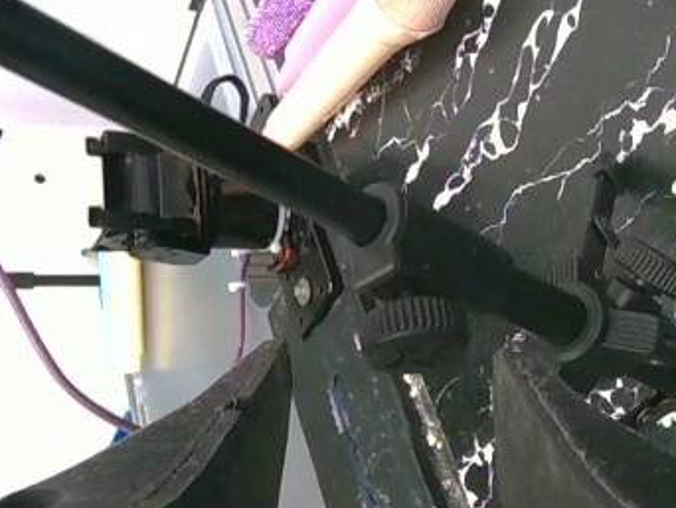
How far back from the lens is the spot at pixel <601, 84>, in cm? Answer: Somewhere near 32.3cm.
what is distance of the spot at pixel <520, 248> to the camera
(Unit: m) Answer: The depth is 0.368m.
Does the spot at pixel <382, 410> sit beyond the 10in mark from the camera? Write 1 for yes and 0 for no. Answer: 1
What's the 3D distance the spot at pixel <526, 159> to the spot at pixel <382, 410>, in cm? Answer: They're about 19.6cm apart.
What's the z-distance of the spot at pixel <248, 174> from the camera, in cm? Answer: Roughly 14.5cm from the viewpoint.
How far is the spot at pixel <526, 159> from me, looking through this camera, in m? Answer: About 0.364m.
